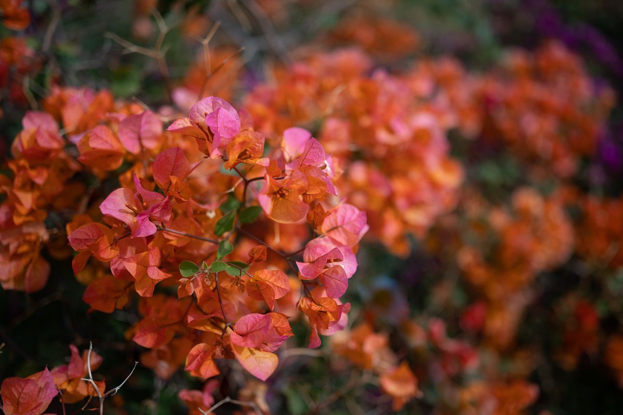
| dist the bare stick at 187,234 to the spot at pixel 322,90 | 0.33 m |
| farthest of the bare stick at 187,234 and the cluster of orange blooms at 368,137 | The cluster of orange blooms |
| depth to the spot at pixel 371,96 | 0.61 m |
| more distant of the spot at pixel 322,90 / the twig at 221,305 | The spot at pixel 322,90 |
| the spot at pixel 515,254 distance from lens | 0.86 m |
